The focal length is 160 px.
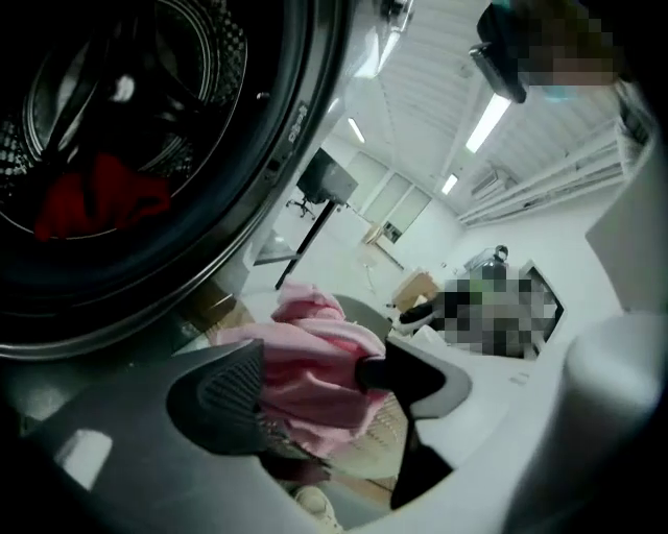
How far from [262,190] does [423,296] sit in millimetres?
2444

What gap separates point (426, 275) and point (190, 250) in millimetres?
2435

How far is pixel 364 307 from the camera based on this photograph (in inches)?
15.78

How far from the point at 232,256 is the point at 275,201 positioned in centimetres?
12.2

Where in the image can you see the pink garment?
(314,360)

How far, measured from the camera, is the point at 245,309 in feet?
1.658

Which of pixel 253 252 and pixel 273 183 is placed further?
pixel 253 252

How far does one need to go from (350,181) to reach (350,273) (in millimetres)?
1566

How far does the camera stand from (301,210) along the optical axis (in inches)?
117.94

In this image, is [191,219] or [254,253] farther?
[254,253]

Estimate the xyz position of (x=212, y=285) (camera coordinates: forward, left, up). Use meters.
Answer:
(0.262, 0.227, -0.041)

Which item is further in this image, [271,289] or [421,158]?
[421,158]

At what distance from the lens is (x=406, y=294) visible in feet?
7.172

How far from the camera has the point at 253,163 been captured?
17.1 centimetres

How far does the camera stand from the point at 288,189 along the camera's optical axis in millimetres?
265

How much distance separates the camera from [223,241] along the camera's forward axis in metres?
0.222

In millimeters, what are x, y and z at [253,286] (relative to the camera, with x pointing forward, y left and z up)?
(974, 507, -148)

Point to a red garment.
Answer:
[99,203]

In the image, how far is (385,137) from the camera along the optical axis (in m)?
3.497
